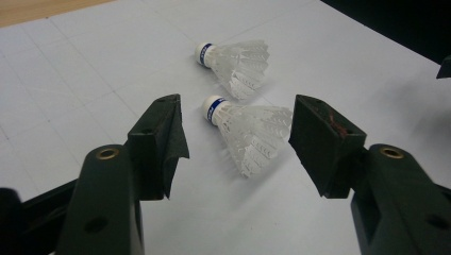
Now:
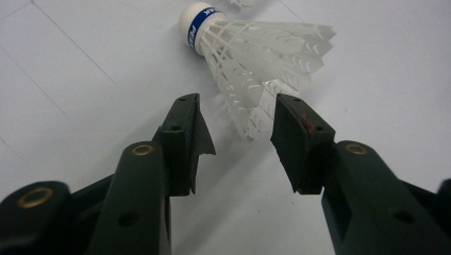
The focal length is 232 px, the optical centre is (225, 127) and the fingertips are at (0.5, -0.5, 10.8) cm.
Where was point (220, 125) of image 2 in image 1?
[224, 168]
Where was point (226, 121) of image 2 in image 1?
[230, 166]
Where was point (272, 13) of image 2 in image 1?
[258, 103]
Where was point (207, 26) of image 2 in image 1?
[220, 107]
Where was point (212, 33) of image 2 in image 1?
[223, 111]
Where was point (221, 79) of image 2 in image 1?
[228, 136]
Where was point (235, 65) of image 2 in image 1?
[237, 127]
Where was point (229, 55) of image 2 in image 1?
[233, 122]
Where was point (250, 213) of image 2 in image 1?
[244, 229]
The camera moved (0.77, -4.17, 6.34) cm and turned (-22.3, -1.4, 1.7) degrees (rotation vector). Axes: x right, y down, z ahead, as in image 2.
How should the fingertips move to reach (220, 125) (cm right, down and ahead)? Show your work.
In image 1: (224, 168)
Lens distortion: small
With the camera's turn undone = (224, 168) rotated by (22.3, 1.4, -1.7) degrees = (230, 76)
Disparity in y = 76 - 125 = -49 px
Pixels from centre = 76 - 127 = -51 px
Depth = (focal length * move down - pixels from centre * move ahead) / disparity = (232 * (-4.17) - (-51) * 6.34) / (-49) = (-967.44 - (-323.34)) / (-49) = -644.1 / (-49) = 13.1 cm
Right of the camera = (x - centre x) * depth / focal length = (220 - 225) * 13.1 / 232 = -0.3 cm
Down from the camera = (y - centre y) * depth / focal length = (125 - 127) * 13.1 / 232 = -0.1 cm
Offset = (right, down, depth) - fingertips = (-0.3, -0.1, 13.1) - (0.5, -0.5, 10.8) = (-0.8, 0.4, 2.3) cm
If I closed now, would that point be between the fingertips? no
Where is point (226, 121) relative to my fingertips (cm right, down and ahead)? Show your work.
In image 1: (230, 166)
Lens distortion: small
With the camera's turn undone = (230, 166) rotated by (22.3, 1.4, -1.7) degrees = (236, 74)
Disparity in y = 74 - 121 = -47 px
Pixels from centre = 74 - 127 = -53 px
Depth = (focal length * move down - pixels from centre * move ahead) / disparity = (232 * (-4.17) - (-53) * 6.34) / (-47) = (-967.44 - (-336.02)) / (-47) = -631.42 / (-47) = 13.4 cm
Right of the camera = (x - centre x) * depth / focal length = (226 - 225) * 13.4 / 232 = 0.1 cm
Down from the camera = (y - centre y) * depth / focal length = (121 - 127) * 13.4 / 232 = -0.3 cm
Offset = (right, down, depth) - fingertips = (0.1, -0.3, 13.4) - (0.5, -0.5, 10.8) = (-0.4, 0.2, 2.6) cm
If I closed now, would that point be between the fingertips? no
